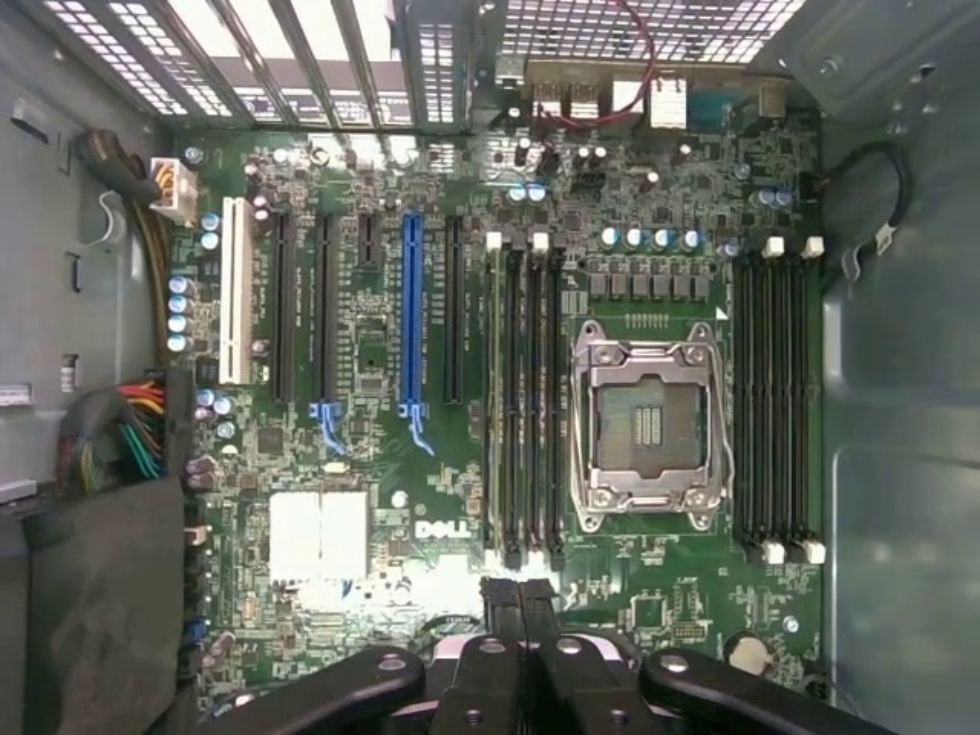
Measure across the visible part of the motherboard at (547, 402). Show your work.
Physical size: about 30.5 cm
Edge pixels: (196, 409), (819, 398)
Size in pixels = sqrt((819 - 196)^2 + (409 - 398)^2) = 623 px
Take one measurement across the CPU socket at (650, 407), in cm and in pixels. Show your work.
Physical size: about 8.3 cm
Edge pixels: (650, 342), (650, 512)
Size in pixels = 512 - 342 = 170 px
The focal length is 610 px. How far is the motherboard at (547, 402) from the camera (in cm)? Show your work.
Depth = focal length * physical size / size in pixels = 610 * 30.5 / 623 = 29.9 cm
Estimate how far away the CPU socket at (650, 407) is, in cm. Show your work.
Depth = focal length * physical size / size in pixels = 610 * 8.3 / 170 = 29.8 cm
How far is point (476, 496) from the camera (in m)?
0.29
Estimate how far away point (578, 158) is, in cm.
29.3
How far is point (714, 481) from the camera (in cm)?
29.7
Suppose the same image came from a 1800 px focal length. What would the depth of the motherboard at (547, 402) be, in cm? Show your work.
Depth = focal length * physical size / size in pixels = 1800 * 30.5 / 623 = 88.1 cm
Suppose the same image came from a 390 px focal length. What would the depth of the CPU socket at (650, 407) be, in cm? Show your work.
Depth = focal length * physical size / size in pixels = 390 * 8.3 / 170 = 19.0 cm
